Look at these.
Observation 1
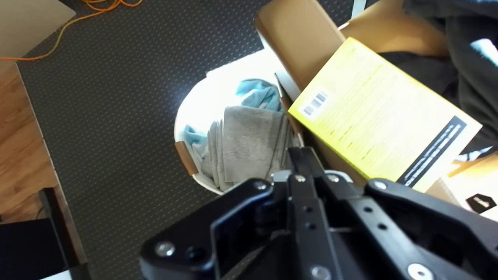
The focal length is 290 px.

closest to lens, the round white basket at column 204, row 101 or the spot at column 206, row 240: spot at column 206, row 240
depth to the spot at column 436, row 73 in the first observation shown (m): 0.583
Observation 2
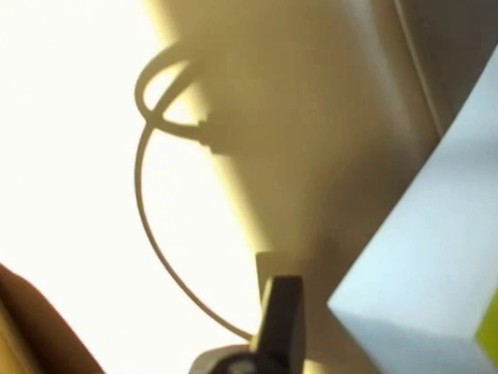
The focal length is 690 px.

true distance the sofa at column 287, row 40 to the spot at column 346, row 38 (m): 0.020
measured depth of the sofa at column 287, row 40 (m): 0.200
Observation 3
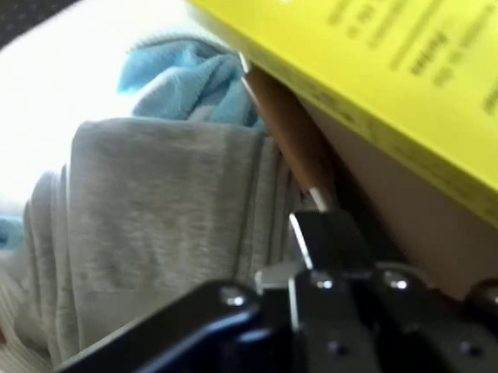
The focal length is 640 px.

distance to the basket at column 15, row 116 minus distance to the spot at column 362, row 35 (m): 0.520
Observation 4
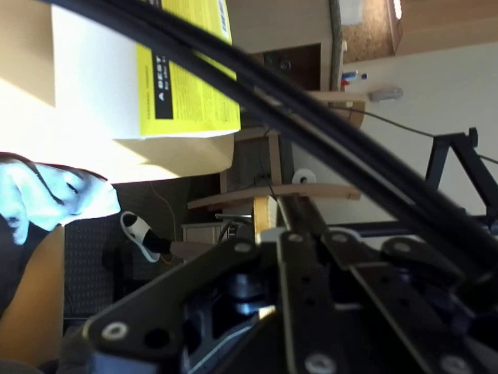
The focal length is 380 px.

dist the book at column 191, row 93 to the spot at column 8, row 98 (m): 0.125
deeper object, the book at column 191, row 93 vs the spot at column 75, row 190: spot at column 75, row 190
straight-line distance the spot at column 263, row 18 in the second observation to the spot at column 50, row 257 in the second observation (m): 0.191
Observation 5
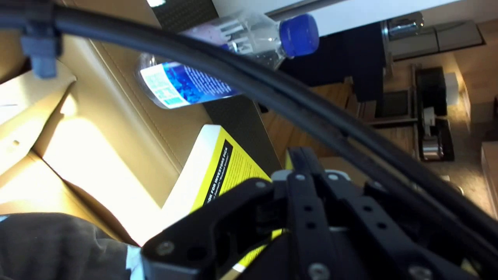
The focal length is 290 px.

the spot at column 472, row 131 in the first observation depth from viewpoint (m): 0.360
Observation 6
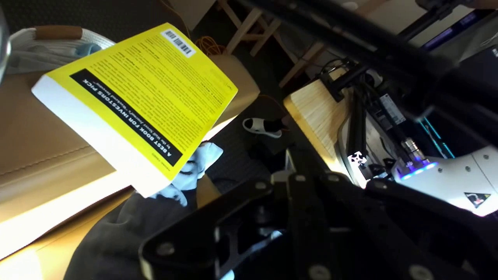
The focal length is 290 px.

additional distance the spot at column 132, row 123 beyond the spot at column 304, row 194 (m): 0.156
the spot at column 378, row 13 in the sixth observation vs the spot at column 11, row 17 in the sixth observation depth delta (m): 0.946
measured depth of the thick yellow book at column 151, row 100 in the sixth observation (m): 0.298
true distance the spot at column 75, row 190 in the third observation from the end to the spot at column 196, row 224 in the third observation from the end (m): 1.797
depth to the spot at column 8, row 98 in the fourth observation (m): 0.242
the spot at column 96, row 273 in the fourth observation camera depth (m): 1.341
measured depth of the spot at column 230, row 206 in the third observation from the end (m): 2.478
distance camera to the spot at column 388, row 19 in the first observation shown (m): 0.653
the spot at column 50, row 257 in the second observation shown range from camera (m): 0.345
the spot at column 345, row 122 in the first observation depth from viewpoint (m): 0.396
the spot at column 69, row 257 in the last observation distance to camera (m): 0.420
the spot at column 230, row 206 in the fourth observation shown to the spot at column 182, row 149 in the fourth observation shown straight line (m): 2.101
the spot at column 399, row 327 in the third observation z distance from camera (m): 0.112
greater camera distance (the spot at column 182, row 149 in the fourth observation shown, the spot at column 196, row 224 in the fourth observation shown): spot at column 196, row 224 in the fourth observation shown
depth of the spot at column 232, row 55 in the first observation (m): 1.262
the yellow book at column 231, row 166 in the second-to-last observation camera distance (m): 0.370
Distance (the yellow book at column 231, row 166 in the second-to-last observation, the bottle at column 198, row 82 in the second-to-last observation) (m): 0.145
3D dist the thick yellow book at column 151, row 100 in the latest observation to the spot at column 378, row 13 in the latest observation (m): 2.143
